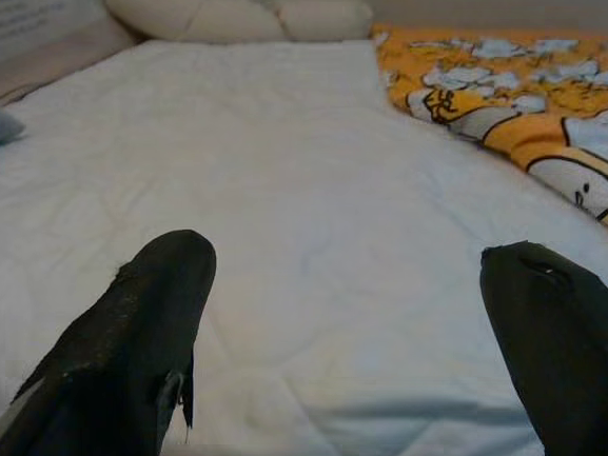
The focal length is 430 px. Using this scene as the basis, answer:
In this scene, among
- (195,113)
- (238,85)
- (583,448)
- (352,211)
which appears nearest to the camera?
(583,448)

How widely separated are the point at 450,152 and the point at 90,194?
1.542 ft

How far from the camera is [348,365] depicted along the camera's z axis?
31.8cm

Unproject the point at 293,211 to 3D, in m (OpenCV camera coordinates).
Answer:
(-0.012, -0.019, 0.482)

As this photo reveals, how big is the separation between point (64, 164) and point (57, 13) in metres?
0.570

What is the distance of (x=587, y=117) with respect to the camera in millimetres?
656

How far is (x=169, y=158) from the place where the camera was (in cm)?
59.1

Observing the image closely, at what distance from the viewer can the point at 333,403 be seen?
0.299 metres

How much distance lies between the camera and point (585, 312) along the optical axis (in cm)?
6.6

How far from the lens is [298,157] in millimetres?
587

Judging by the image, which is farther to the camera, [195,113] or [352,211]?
[195,113]

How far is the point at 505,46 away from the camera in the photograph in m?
1.001

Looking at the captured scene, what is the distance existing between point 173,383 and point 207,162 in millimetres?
528

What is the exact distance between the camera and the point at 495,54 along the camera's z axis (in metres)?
0.954

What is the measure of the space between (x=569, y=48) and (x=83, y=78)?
3.589 feet

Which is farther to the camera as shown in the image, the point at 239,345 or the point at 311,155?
the point at 311,155

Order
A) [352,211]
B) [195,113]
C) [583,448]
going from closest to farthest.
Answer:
1. [583,448]
2. [352,211]
3. [195,113]

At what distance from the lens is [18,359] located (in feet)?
1.114

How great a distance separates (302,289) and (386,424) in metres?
0.134

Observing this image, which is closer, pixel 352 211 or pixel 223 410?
pixel 223 410

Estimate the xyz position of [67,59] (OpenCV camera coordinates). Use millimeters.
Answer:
(-522, -373, 947)

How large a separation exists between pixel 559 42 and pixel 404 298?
997mm

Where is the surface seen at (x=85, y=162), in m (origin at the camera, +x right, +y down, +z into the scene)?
(-0.297, -0.089, 0.584)
